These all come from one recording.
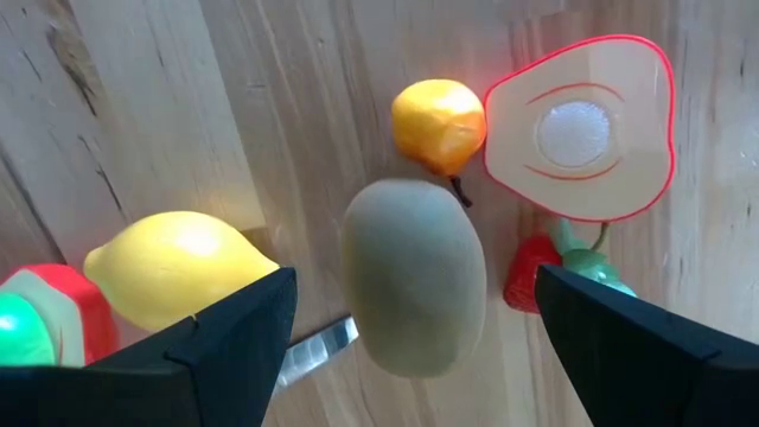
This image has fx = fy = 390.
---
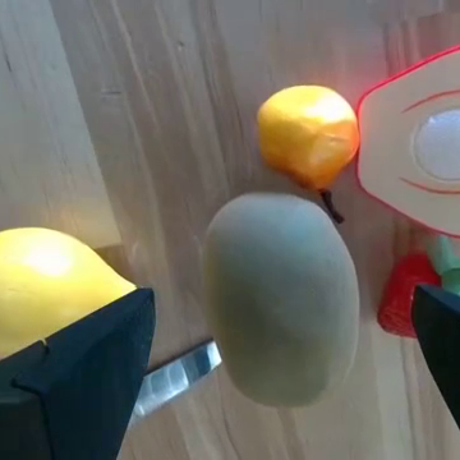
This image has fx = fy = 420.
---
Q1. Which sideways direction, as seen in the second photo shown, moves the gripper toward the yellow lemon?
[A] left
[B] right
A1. A

